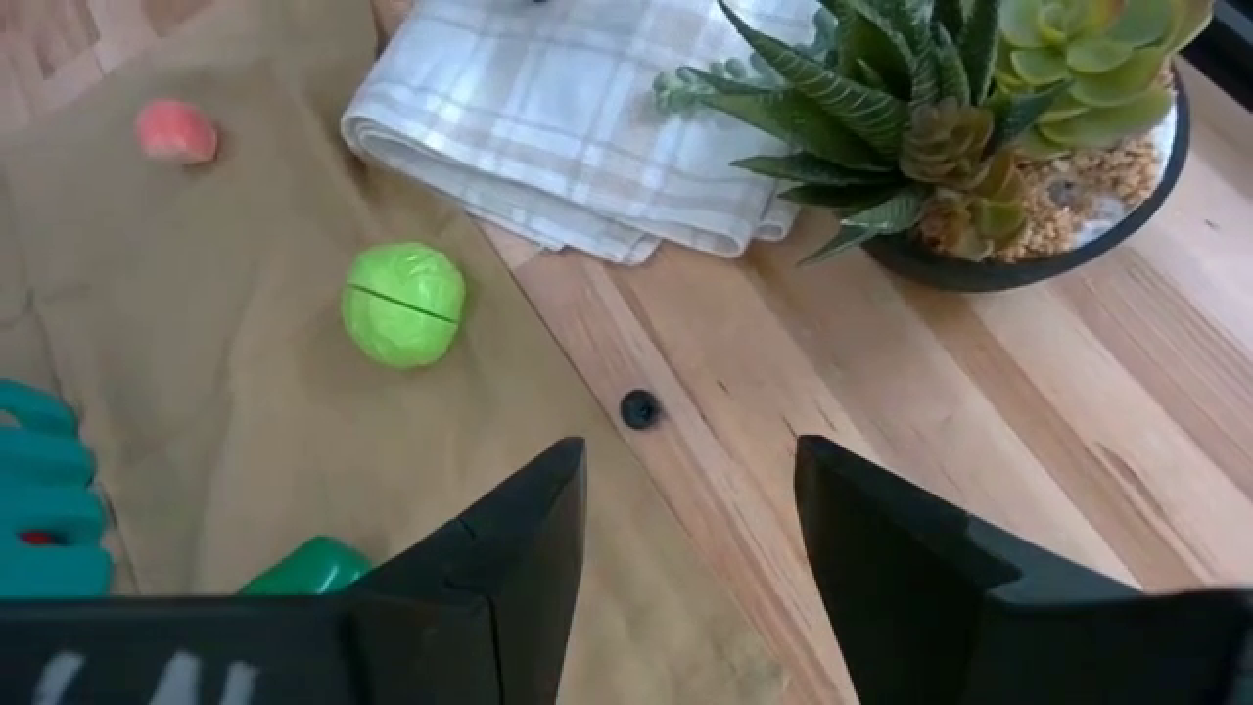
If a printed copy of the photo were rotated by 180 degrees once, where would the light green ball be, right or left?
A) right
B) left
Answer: A)
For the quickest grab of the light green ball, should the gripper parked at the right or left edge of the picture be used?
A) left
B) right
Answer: A)
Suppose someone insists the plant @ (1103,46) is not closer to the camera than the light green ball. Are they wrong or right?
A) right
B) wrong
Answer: B)
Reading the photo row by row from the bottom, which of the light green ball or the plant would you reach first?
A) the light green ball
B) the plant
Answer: A)
